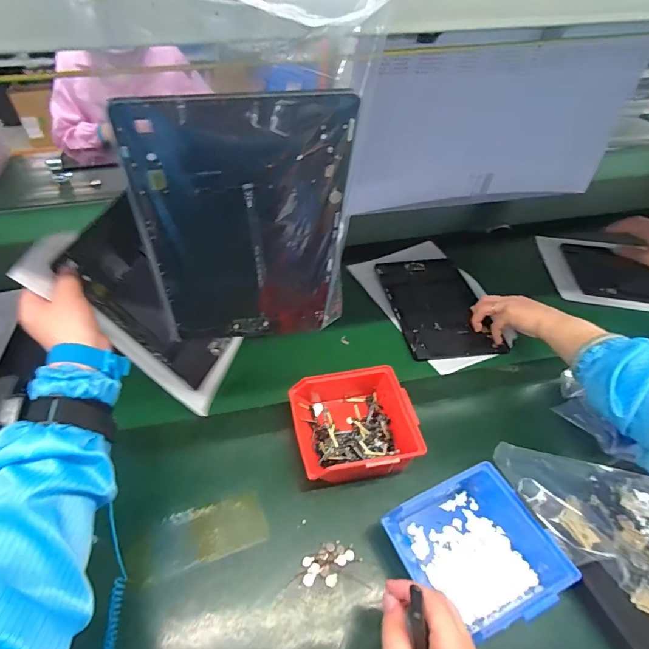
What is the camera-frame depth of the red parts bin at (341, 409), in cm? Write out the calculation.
Edges: (295, 435), (416, 413)
Actual size parallel to the image plane ≈ 15.6 cm
Apparent size = sqrt((416 - 295)^2 + (435 - 413)^2) = 123 px
Focal length ≈ 390 px
Distance = focal length * actual size / apparent size = 390 * 15.6 / 123 = 49.5 cm
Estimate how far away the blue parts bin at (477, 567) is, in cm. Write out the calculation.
Edges: (427, 489), (530, 619)
Actual size parallel to the image plane ≈ 17.1 cm
Apparent size = sqrt((530 - 427)^2 + (619 - 489)^2) = 166 px
Distance = focal length * actual size / apparent size = 390 * 17.1 / 166 = 40.2 cm
